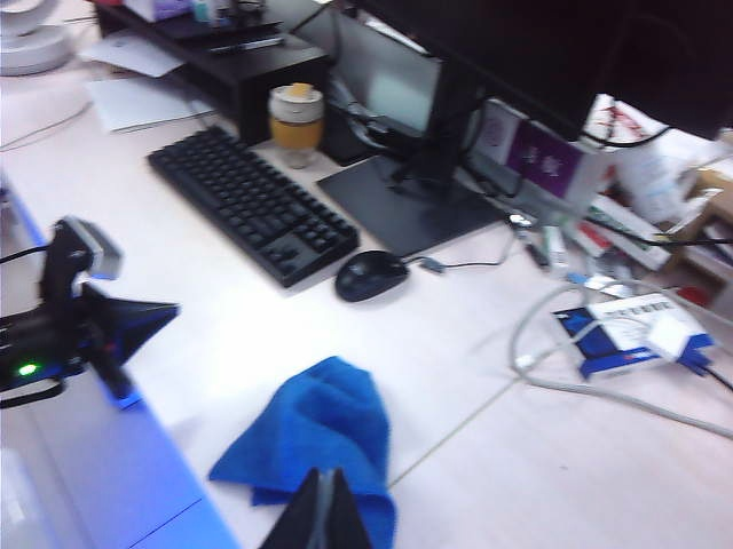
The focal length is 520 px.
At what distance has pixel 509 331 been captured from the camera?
671 millimetres

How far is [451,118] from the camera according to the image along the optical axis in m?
0.769

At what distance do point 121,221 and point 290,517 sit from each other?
762 millimetres

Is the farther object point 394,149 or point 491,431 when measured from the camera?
point 394,149

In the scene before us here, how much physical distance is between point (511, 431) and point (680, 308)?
319mm

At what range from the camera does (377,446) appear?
1.671ft

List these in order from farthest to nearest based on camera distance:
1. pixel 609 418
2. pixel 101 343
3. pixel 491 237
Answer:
1. pixel 491 237
2. pixel 609 418
3. pixel 101 343

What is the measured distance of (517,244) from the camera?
0.802m

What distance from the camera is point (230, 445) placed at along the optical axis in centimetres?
51.0

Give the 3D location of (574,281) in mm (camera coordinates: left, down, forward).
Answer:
(-287, 13, 745)

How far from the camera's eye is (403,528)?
47.9cm

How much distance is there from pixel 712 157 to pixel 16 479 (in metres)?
1.070

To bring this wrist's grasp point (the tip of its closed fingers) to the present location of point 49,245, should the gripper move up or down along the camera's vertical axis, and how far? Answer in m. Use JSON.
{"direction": "up", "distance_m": 0.059}

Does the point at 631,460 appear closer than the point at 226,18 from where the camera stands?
Yes

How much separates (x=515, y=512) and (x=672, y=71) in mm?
587

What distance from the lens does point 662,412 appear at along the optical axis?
0.600 meters

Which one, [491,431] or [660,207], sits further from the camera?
[660,207]

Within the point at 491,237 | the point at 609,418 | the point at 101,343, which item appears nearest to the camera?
the point at 101,343

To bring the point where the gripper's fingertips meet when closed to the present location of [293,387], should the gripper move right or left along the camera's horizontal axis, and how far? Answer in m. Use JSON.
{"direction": "left", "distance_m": 0.064}

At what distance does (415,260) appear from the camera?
2.464 feet

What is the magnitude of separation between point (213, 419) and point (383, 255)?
0.302m

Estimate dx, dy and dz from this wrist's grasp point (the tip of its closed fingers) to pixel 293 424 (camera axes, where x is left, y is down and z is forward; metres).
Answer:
(0.060, 0.096, 0.359)

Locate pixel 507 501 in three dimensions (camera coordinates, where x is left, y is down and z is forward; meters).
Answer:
(-0.131, 0.222, 0.508)

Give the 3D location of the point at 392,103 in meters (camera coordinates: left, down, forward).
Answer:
(-0.036, -0.315, 0.969)

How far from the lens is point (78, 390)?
1437 mm

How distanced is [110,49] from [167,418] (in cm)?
84.1

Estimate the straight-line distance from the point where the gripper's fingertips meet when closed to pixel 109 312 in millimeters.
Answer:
406
